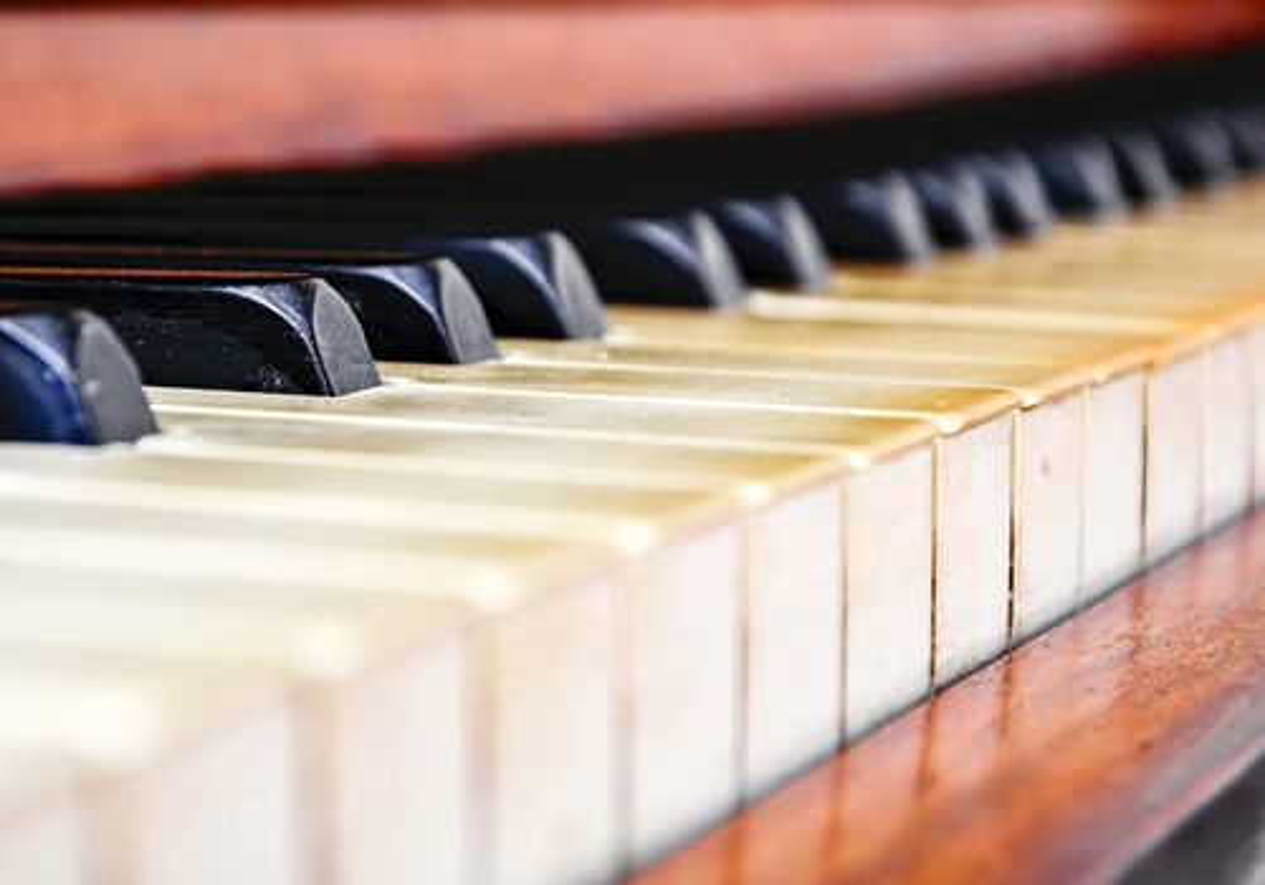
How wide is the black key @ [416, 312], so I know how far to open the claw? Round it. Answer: Edge to edge, the black key @ [416, 312] spans 1 centimetre.
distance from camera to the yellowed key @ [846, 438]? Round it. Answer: The yellowed key @ [846, 438] sits 26 centimetres from the camera.
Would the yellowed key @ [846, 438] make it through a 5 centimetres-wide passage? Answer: yes
